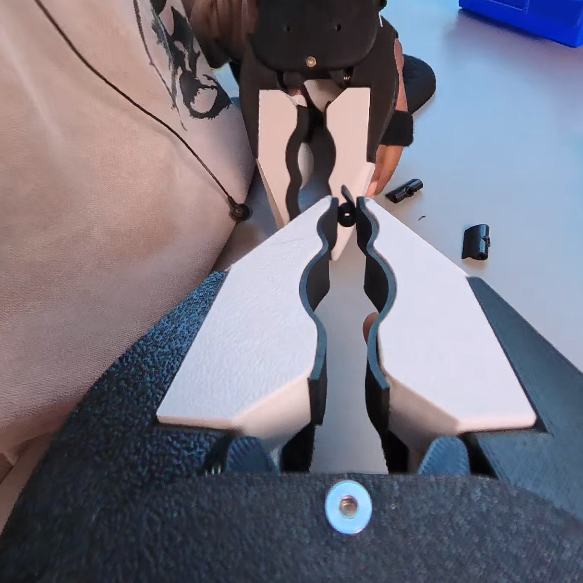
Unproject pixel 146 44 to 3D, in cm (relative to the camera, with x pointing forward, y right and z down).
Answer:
(23.9, -8.9, -15.5)

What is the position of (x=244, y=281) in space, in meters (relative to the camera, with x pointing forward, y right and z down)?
(0.097, -0.011, -0.003)

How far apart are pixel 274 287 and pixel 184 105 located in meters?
0.22

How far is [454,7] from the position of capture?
1.438ft

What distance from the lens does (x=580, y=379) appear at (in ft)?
0.22

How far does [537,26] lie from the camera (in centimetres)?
33.8

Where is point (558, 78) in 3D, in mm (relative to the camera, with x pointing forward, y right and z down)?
(301, 247, -196)

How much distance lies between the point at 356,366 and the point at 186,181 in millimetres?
157

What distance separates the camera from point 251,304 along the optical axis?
0.09 m

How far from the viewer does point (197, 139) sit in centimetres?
27.0

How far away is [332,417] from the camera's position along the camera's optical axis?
191 mm

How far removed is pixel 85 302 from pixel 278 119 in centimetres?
13.8

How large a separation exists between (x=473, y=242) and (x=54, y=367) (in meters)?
0.22

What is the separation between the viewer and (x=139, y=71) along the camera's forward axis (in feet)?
0.76

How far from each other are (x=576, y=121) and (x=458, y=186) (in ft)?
0.40

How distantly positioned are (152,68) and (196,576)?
0.880ft

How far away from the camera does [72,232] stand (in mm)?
199

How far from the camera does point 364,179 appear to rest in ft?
0.69
